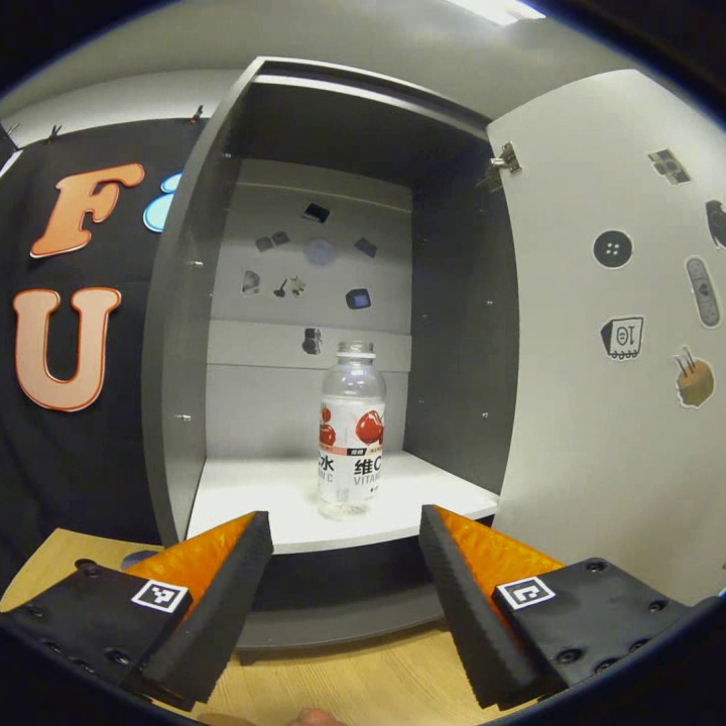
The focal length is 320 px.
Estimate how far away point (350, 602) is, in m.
0.336
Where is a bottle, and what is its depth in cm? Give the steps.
Pixel: (350, 432)
Edges: (319, 429), (383, 432)
Apparent size = sqrt((383 - 319)**2 + (432 - 429)**2) = 64 px
Physical size ~ 6.1 cm
Distance from the camera = focal length * physical size / apparent size = 320 * 6.1 / 64 = 30.5 cm
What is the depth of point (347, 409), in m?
0.291
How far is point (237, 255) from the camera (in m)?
0.500
